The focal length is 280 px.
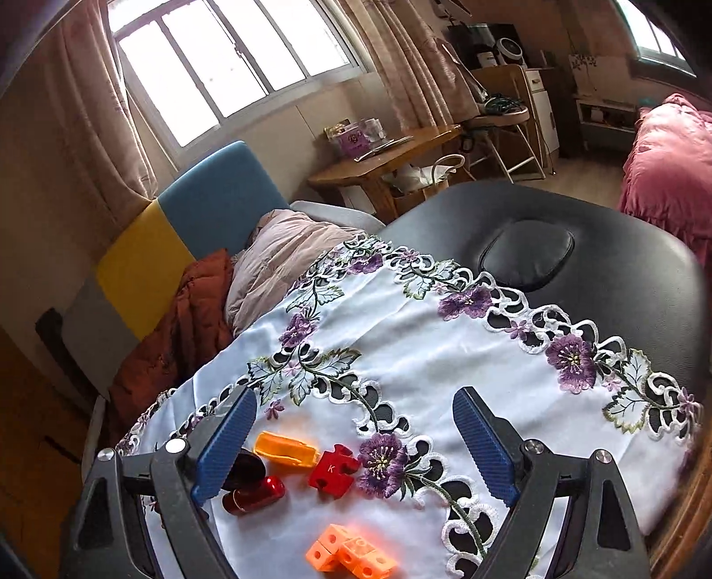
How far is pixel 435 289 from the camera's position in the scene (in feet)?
1.046

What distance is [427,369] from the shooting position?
24.4cm

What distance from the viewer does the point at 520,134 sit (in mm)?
1293

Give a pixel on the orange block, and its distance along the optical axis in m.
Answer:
(287,449), 0.219 m

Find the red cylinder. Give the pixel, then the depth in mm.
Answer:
(256, 489), 191 mm

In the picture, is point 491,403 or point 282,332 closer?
point 491,403

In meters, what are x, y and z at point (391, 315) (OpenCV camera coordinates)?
(0.042, 0.031, 0.318)

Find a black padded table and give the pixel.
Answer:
(602, 268)

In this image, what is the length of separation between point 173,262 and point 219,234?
18.7 centimetres

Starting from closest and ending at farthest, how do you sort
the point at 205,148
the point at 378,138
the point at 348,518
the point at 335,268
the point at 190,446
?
the point at 190,446 → the point at 348,518 → the point at 335,268 → the point at 205,148 → the point at 378,138

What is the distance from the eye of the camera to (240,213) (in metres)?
0.851

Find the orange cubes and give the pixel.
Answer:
(352,556)

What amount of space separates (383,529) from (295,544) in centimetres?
8.2

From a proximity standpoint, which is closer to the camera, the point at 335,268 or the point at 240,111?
the point at 335,268

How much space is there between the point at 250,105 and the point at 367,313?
1.225 metres

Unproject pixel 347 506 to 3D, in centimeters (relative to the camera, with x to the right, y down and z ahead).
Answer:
(-0.7, 17.4, 17.1)

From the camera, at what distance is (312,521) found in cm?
16.8

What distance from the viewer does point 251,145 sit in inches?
41.43

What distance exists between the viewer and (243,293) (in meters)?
0.594

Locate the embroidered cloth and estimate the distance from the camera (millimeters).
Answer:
(446, 357), 245 millimeters

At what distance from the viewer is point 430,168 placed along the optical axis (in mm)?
950

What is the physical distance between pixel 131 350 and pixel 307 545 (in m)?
0.995
